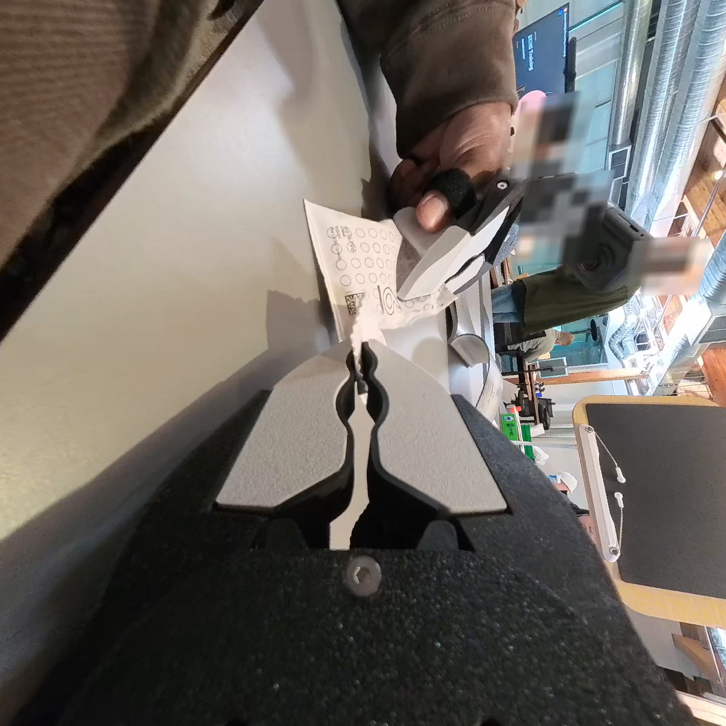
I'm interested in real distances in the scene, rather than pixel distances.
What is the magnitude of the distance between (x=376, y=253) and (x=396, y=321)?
4.5 centimetres

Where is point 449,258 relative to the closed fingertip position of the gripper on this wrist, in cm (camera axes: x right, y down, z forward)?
(5.5, -5.7, 4.6)

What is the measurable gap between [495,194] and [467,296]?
0.375 metres

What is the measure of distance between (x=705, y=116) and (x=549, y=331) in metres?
3.114

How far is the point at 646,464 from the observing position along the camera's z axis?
51.8 cm

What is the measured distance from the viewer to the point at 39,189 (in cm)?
6.7

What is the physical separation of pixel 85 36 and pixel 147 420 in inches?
3.32

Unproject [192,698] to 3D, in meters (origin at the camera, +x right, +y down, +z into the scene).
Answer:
(-0.021, 0.042, 0.038)

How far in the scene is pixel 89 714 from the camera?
0.037 meters

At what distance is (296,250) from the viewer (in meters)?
0.150

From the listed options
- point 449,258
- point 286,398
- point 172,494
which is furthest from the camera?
point 449,258

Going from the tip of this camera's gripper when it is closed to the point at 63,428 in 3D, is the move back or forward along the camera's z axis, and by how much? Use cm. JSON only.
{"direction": "back", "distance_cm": 7.5}

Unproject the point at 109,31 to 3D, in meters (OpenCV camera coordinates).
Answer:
(-0.054, -0.070, 0.064)

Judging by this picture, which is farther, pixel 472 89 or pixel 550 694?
pixel 472 89

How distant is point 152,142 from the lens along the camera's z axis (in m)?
0.096

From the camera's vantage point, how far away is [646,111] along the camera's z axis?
175.04 inches

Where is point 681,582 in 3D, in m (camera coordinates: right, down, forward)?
(0.465, 0.321, 0.444)

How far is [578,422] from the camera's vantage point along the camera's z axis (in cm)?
57.5

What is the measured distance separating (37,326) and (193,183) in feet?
0.221

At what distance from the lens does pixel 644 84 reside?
487.8 centimetres

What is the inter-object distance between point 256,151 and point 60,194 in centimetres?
8.2

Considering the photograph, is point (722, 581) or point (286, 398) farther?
point (722, 581)

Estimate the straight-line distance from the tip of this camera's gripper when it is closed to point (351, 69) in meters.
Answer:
0.234

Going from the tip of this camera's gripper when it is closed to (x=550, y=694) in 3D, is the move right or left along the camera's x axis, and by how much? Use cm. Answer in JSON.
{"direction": "right", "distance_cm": 2.5}

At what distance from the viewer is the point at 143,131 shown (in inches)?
3.76

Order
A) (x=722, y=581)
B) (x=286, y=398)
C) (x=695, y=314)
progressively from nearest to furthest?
(x=286, y=398), (x=722, y=581), (x=695, y=314)

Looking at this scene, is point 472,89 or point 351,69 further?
point 351,69
